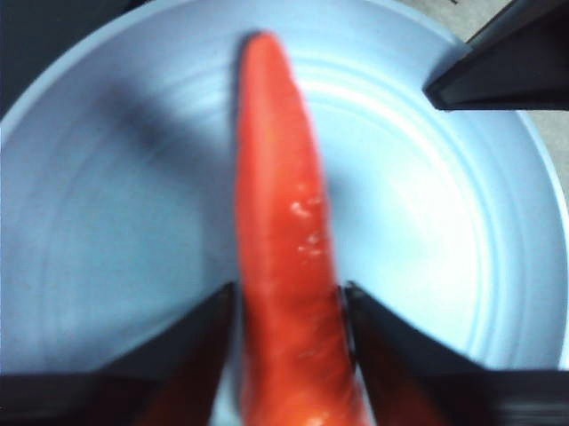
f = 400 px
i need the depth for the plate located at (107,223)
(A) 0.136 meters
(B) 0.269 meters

A

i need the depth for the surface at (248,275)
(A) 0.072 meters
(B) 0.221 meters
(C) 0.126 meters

C

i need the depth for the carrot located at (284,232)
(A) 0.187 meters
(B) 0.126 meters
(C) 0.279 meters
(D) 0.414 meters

B

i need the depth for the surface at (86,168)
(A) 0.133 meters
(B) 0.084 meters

A

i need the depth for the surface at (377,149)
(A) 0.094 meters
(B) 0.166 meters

B

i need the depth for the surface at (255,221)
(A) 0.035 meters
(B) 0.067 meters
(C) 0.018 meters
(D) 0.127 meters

D

